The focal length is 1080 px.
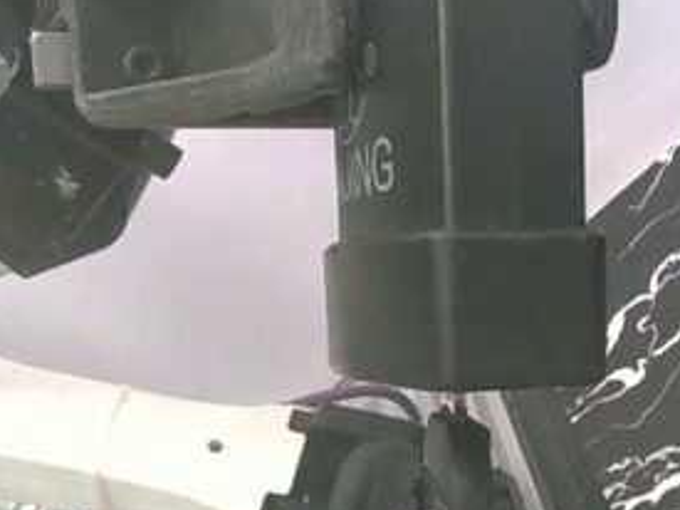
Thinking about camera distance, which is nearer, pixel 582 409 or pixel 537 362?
pixel 537 362

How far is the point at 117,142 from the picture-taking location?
0.309m

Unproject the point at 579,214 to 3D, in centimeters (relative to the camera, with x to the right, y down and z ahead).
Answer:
(2.6, -0.4, 11.6)

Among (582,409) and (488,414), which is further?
(488,414)

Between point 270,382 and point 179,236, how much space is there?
0.449 feet

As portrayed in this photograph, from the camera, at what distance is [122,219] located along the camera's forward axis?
0.334m

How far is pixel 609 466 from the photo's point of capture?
1.789ft

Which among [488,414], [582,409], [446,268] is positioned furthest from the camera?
[488,414]

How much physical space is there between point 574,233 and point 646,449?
0.449 meters

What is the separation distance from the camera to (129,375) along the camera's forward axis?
81.6 centimetres

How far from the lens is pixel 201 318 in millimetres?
800

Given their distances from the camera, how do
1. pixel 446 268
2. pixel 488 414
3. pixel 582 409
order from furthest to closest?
1. pixel 488 414
2. pixel 582 409
3. pixel 446 268

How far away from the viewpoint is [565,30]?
0.116 metres

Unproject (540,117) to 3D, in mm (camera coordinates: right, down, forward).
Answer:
(21, -14, 115)

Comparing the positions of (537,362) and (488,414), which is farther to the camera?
(488,414)

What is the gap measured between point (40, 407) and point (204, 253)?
11.90 inches

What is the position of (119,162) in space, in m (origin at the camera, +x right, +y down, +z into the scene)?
(-0.059, -0.024, 0.312)

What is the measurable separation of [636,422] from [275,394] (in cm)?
35.3

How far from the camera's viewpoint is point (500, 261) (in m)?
0.112

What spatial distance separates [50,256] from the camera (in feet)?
1.117

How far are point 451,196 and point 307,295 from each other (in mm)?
688

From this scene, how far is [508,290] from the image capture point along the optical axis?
112 mm

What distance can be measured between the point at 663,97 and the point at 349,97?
2.152 feet
